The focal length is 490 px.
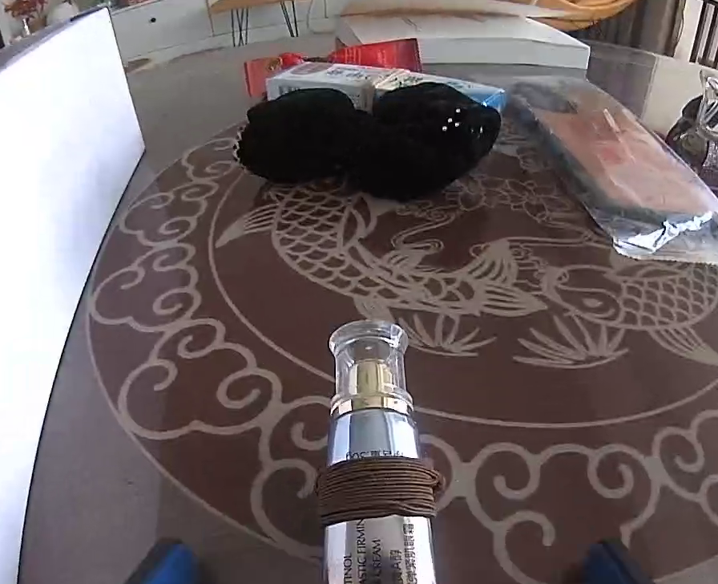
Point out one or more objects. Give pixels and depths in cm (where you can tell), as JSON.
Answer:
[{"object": "clear bag", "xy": [631, 172]}, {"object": "blue-white box", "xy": [334, 84]}, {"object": "red packet", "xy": [374, 56], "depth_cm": 32.2}, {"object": "black scrunchie", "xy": [374, 140], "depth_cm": 19.4}]

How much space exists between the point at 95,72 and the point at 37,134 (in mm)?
75

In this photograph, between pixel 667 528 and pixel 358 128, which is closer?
pixel 667 528

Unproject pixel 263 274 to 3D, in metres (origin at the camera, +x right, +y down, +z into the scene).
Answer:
(-0.036, -0.007, 0.183)

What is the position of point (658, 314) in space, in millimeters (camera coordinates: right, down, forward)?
(111, 3, 162)

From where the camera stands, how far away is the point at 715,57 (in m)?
1.649

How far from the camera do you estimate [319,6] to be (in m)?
2.360

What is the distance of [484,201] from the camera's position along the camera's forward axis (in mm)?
214

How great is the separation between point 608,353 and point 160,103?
14.15 inches

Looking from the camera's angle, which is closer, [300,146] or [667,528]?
[667,528]

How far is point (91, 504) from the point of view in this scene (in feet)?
0.387

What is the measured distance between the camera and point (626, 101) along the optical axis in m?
0.333

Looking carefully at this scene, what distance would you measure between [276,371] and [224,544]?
0.182 ft

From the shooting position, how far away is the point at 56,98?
0.557 feet

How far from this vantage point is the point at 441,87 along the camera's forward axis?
0.684ft

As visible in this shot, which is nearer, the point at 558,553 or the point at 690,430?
the point at 558,553

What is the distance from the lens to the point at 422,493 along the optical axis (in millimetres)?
91

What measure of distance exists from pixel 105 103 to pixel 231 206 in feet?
0.322
